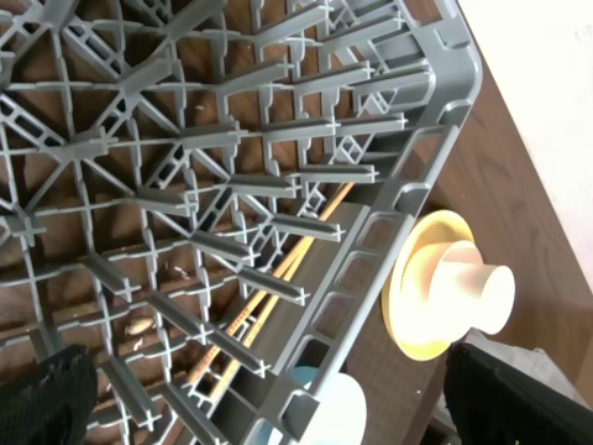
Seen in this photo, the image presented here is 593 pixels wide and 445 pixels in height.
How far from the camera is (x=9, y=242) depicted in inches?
9.07

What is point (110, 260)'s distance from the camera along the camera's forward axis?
264mm

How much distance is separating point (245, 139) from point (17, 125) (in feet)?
0.529

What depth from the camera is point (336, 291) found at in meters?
0.323

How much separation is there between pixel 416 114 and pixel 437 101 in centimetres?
2.2

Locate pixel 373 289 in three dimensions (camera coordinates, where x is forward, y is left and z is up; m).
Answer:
(0.307, -0.057, -0.051)

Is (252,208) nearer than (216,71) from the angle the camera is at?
No

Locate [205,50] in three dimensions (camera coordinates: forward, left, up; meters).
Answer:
(0.300, 0.069, 0.131)

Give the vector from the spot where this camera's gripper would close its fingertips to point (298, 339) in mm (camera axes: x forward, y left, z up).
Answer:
(223, -9, -58)

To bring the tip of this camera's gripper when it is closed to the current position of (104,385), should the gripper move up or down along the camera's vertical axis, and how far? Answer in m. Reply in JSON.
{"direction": "down", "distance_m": 0.081}

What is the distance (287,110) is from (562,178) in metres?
0.566

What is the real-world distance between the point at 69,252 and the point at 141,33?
15.6 centimetres

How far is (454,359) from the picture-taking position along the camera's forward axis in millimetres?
91

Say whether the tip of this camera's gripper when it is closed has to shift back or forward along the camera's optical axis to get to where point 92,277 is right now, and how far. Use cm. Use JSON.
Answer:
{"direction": "forward", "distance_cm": 16.8}

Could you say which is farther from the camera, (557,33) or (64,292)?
(557,33)

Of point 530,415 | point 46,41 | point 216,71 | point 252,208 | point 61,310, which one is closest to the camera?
point 530,415

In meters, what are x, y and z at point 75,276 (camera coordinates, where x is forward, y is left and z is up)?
(0.258, 0.148, -0.036)

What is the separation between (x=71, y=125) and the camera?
24.2cm

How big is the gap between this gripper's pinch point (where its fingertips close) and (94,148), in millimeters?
207

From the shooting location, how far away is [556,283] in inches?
32.09

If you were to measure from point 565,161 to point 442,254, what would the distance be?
0.357 metres

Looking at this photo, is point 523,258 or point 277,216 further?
point 523,258

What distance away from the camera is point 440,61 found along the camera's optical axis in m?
0.378

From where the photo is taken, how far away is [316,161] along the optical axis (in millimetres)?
380

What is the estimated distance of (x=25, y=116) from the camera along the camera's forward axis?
222 mm

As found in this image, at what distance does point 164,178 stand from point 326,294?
0.155 meters

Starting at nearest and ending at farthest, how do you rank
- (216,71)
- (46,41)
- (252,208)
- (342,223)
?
(46,41)
(216,71)
(252,208)
(342,223)
